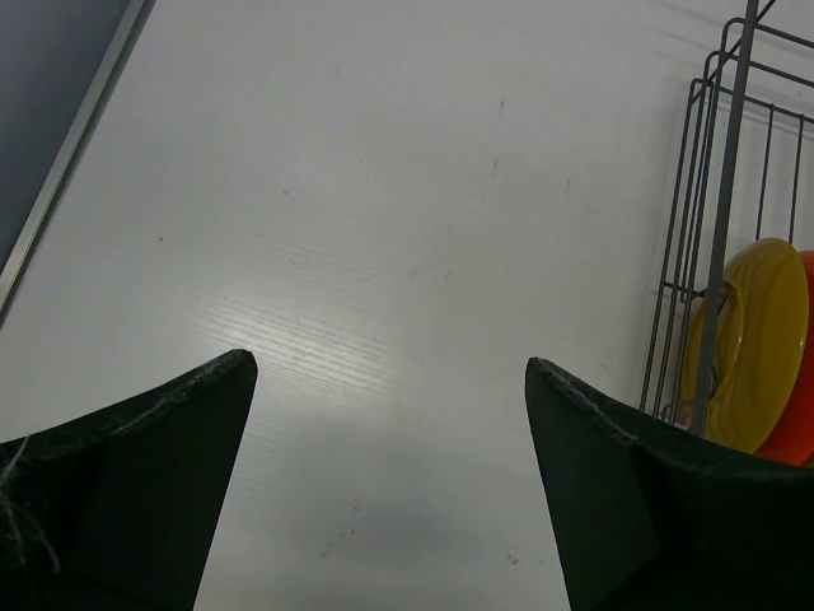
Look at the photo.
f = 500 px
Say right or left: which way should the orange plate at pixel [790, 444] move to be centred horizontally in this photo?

Left.

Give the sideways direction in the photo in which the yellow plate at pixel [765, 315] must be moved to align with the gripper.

Left.

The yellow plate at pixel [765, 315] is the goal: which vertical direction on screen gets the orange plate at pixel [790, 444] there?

Up.

